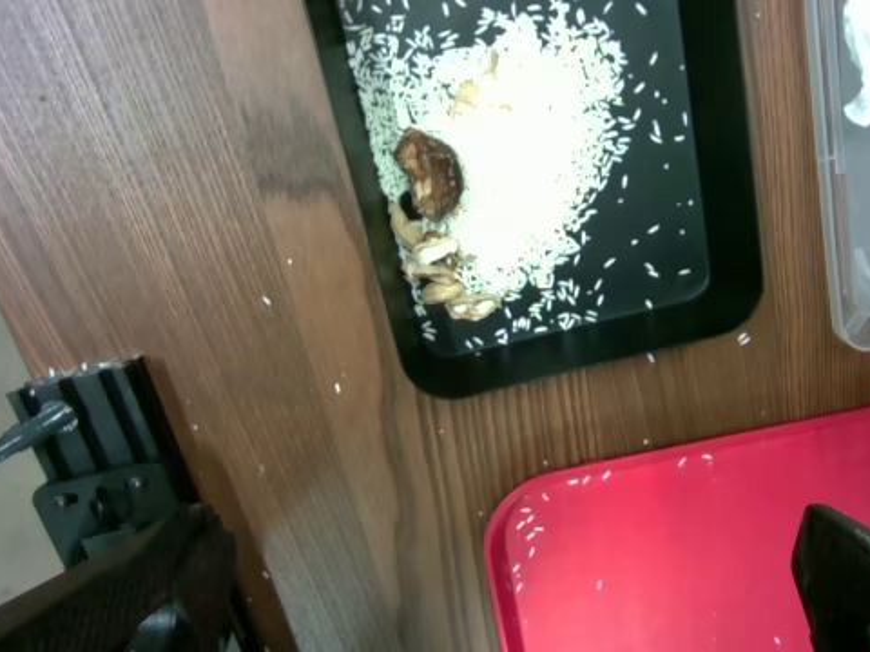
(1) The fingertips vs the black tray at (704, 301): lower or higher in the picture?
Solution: Lower
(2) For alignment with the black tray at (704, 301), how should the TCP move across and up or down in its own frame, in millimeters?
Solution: 110 millimeters to the right / 64 millimeters down
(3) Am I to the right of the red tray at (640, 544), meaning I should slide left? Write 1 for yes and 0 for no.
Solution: 0
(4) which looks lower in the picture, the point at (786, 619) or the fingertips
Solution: The point at (786, 619)
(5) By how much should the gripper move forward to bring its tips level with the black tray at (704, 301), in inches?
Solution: Approximately 9.5 inches
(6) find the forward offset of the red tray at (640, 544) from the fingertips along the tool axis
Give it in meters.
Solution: Approximately 0.209 meters
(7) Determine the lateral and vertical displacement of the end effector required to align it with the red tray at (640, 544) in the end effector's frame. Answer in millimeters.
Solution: 82 millimeters to the right / 221 millimeters down
